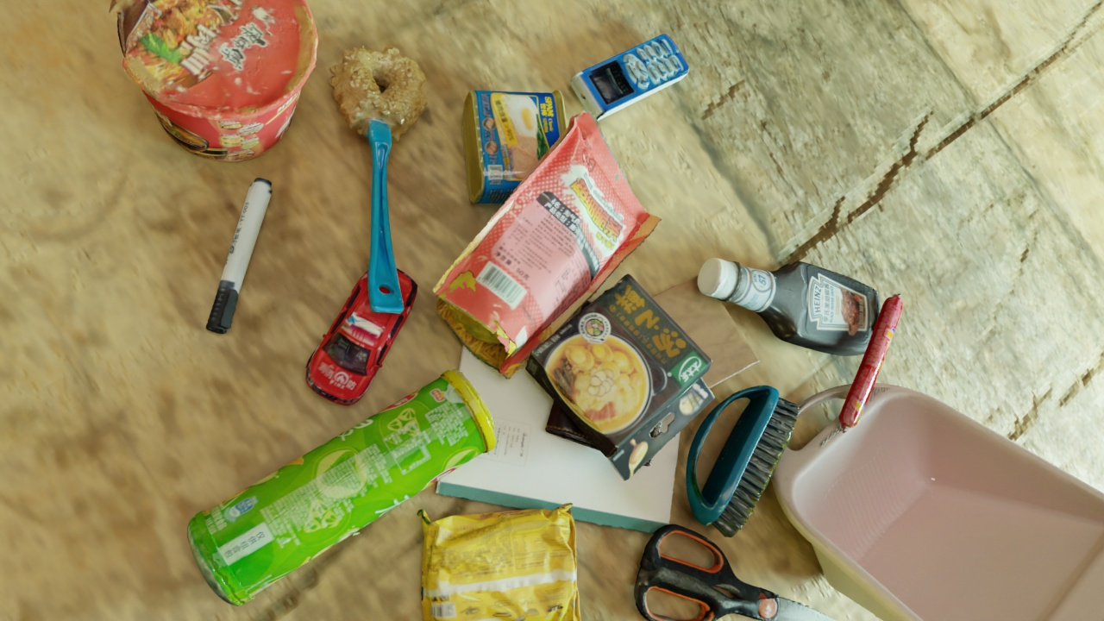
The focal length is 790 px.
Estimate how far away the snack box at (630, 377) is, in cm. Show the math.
Edges: (569, 319), (677, 434)
Real span ≈ 13.0 cm
Apparent span = sqrt((677 - 569)^2 + (434 - 319)^2) = 158 px
Distance from the camera = focal length * real span / apparent span = 790 * 13.0 / 158 = 65.0 cm
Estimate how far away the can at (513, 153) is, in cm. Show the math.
Edges: (500, 91), (500, 204)
Real span ≈ 10.1 cm
Apparent span = 204 - 91 = 113 px
Distance from the camera = focal length * real span / apparent span = 790 * 10.1 / 113 = 70.6 cm
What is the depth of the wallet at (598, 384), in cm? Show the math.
Edges: (560, 341), (639, 419)
Real span ≈ 9.6 cm
Apparent span = sqrt((639 - 560)^2 + (419 - 341)^2) = 111 px
Distance from the camera = focal length * real span / apparent span = 790 * 9.6 / 111 = 68.3 cm
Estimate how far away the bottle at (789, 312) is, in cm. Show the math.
Edges: (698, 272), (873, 326)
Real span ≈ 17.5 cm
Apparent span = sqrt((873 - 698)^2 + (326 - 272)^2) = 183 px
Distance from the camera = focal length * real span / apparent span = 790 * 17.5 / 183 = 75.5 cm
